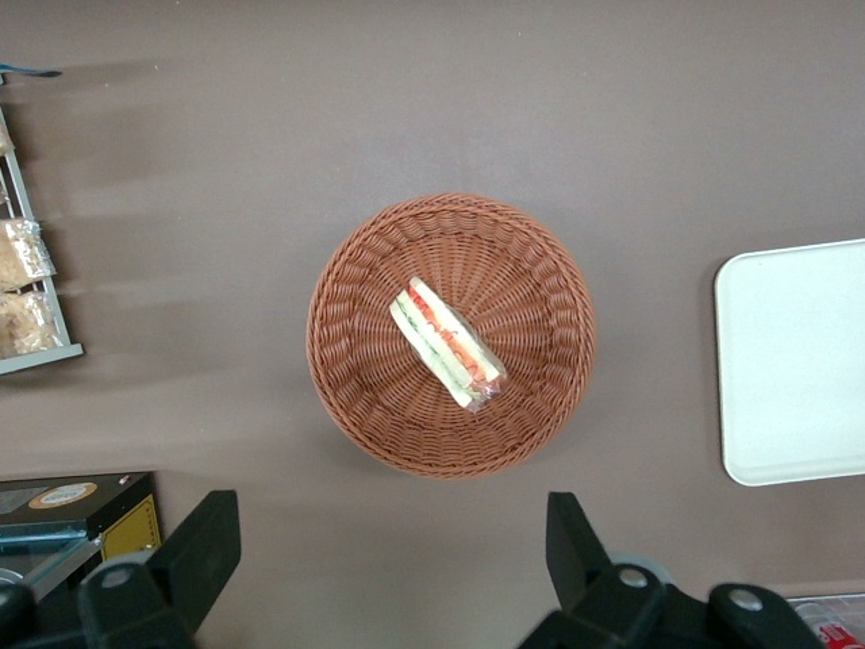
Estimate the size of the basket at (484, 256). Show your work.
Actual size ~ 29.2 cm
Opposite edges: (350, 437), (552, 235)
Apparent size = sqrt((552 - 350)**2 + (437 - 235)**2) = 286 px
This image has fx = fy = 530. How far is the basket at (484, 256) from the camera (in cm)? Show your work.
Distance from the camera = focal length * actual size / apparent size = 530 * 29.2 / 286 = 54.1 cm
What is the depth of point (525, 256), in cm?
54.7
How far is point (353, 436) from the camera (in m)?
0.55
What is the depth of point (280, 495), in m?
0.62
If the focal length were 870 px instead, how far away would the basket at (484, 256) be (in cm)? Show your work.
Distance from the camera = focal length * actual size / apparent size = 870 * 29.2 / 286 = 88.8 cm
